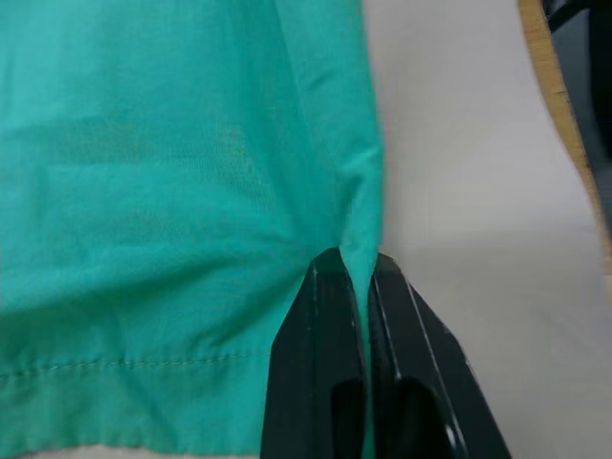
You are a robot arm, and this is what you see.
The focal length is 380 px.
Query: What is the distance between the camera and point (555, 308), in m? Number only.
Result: 0.091
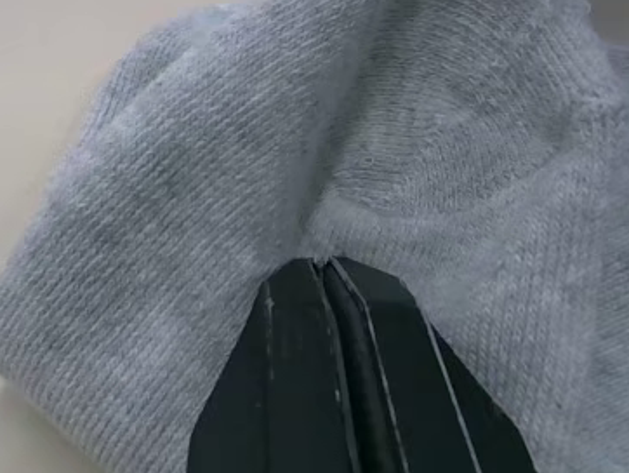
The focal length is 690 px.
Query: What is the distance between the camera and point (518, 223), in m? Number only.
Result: 0.095
